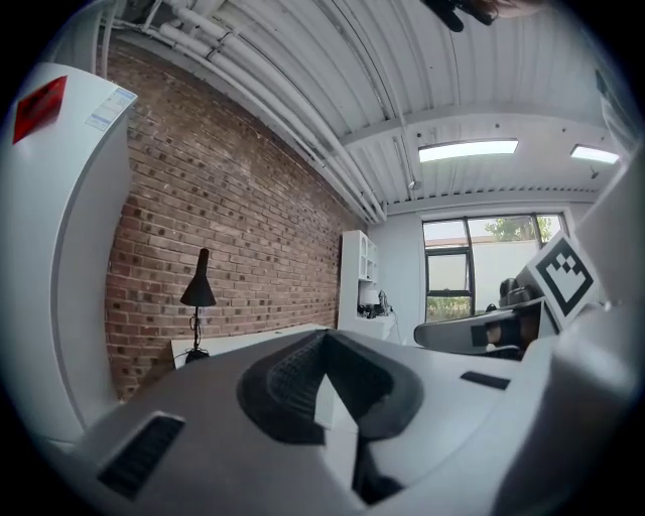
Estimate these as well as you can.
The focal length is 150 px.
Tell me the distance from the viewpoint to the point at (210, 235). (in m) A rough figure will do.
~0.8 metres.
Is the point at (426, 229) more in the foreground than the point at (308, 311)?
No.
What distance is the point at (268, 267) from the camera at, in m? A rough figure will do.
~1.2 metres.
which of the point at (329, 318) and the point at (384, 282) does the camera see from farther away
The point at (384, 282).
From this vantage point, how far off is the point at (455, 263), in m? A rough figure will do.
~2.5 metres.
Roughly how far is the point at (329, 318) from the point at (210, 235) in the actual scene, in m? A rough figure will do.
~1.6 metres.
